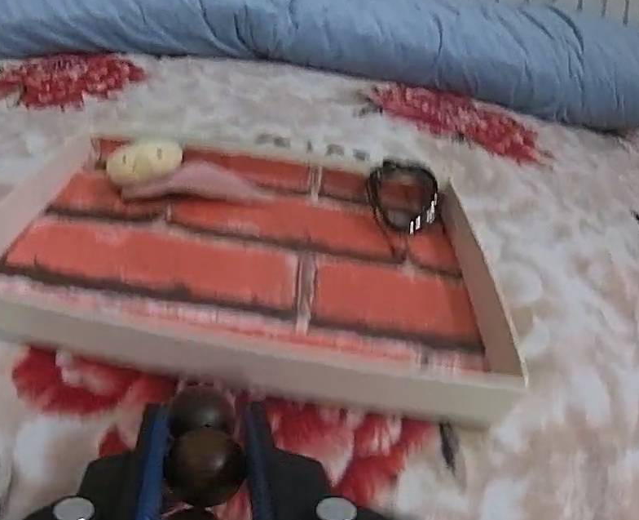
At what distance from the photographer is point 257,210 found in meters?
0.392

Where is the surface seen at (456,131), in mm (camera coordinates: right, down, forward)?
(186, -167, 638)

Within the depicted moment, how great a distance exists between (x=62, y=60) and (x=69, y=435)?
708 millimetres

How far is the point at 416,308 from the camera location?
0.332m

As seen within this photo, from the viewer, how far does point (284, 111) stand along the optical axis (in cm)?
58.9

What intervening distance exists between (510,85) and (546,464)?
2.282ft

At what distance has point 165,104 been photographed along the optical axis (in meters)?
0.570

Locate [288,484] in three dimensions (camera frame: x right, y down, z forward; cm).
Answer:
(-0.4, 4.0, 8.3)

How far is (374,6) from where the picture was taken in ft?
2.578

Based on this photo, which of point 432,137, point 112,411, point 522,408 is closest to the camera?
point 112,411

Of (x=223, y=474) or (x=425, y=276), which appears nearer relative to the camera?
(x=223, y=474)

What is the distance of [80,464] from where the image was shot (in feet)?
0.638

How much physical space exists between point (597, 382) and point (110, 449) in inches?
11.90

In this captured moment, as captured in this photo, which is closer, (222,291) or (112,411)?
(112,411)

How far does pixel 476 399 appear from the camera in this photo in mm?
247

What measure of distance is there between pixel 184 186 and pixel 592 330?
33.6 cm

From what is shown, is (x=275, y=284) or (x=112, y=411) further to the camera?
(x=275, y=284)

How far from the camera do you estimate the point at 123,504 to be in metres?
0.071

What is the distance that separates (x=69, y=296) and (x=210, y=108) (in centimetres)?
35.8

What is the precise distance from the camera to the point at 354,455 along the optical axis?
23.5 centimetres

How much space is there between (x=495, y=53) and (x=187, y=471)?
84.5cm

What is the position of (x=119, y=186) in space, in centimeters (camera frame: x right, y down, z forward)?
(-15.7, -6.0, 37.5)

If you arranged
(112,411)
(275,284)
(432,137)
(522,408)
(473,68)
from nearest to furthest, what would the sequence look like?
(112,411) < (522,408) < (275,284) < (432,137) < (473,68)
